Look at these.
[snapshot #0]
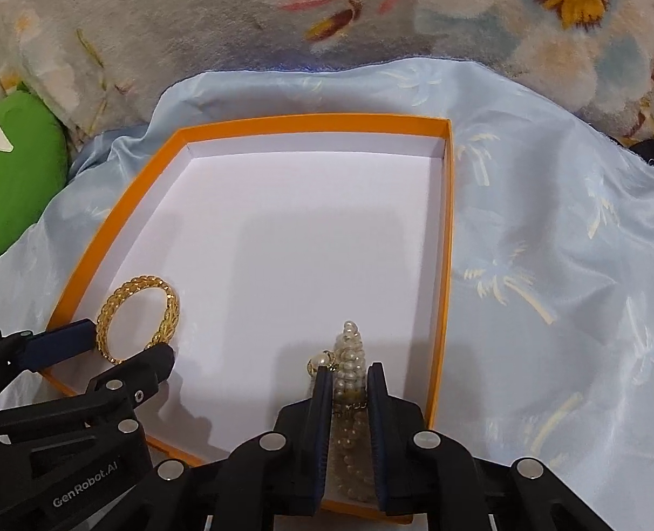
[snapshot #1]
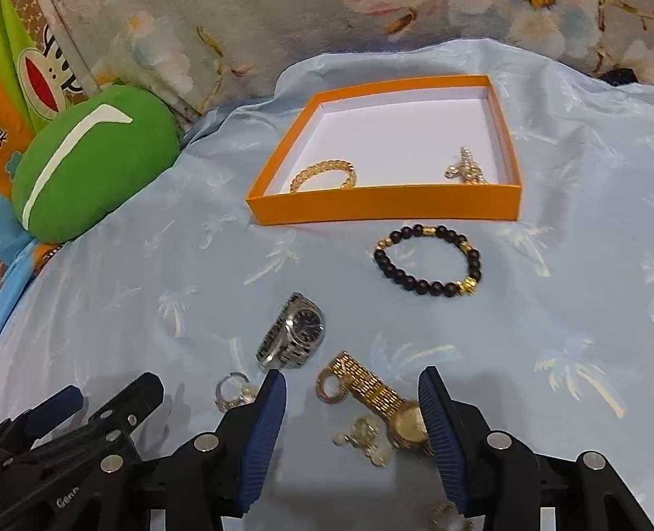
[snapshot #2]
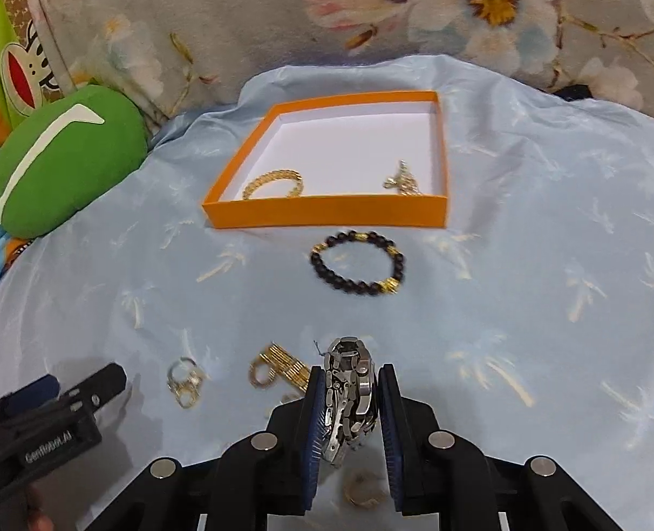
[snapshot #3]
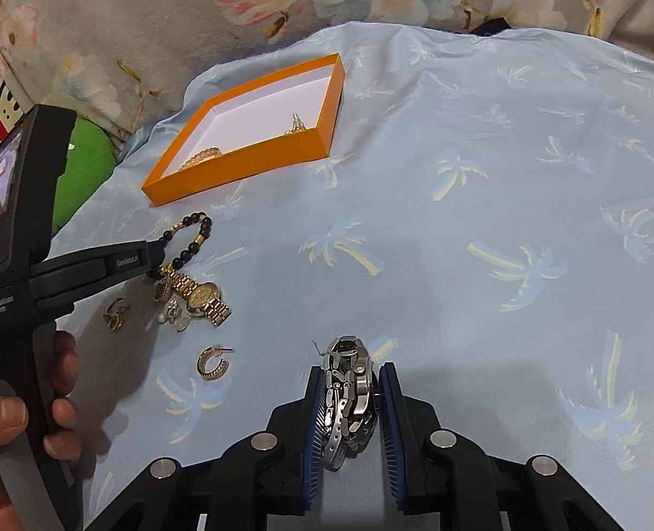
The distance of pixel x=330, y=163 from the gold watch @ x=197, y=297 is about 144 mm.
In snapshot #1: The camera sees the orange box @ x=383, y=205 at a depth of 227 mm.
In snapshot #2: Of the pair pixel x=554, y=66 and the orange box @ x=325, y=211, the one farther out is pixel x=554, y=66.
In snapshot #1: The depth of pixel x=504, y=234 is 195 mm.
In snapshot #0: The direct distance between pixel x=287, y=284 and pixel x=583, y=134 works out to 214 mm.
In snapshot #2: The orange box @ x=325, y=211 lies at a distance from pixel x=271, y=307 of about 86 mm.
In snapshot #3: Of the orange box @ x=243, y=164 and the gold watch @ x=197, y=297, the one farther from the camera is the orange box.
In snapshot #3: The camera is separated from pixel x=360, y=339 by 140 mm.
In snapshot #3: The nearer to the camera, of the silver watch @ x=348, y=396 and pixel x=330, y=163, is the silver watch @ x=348, y=396.
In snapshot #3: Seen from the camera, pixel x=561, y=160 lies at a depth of 185 mm.
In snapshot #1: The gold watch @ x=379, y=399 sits 141 mm from the camera.
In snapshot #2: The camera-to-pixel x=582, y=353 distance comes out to 145 mm.
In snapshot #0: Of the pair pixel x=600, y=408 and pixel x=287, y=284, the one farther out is pixel x=287, y=284.
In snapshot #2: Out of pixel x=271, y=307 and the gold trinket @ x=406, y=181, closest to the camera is pixel x=271, y=307.
